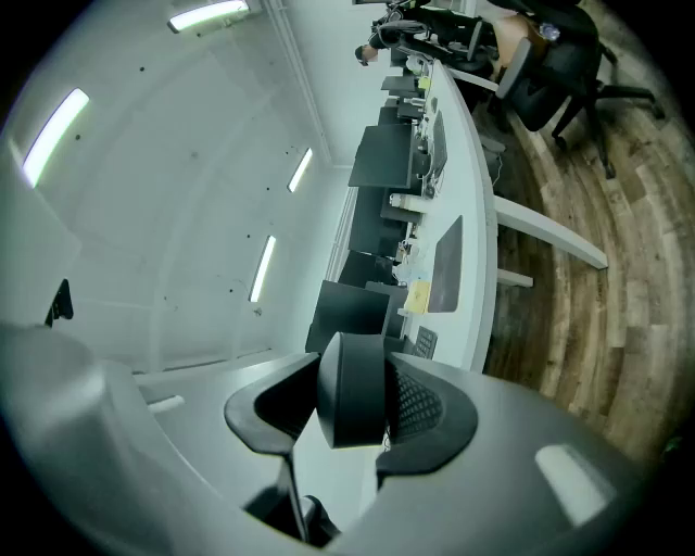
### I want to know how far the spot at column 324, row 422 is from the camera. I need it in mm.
65 mm.

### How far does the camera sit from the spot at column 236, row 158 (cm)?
201.7 cm.

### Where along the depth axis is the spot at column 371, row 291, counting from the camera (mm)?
672 mm.

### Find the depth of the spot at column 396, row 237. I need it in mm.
1123 mm.

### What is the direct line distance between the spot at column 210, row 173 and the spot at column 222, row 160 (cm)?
28.8 cm.

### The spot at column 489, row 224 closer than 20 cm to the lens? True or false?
False.

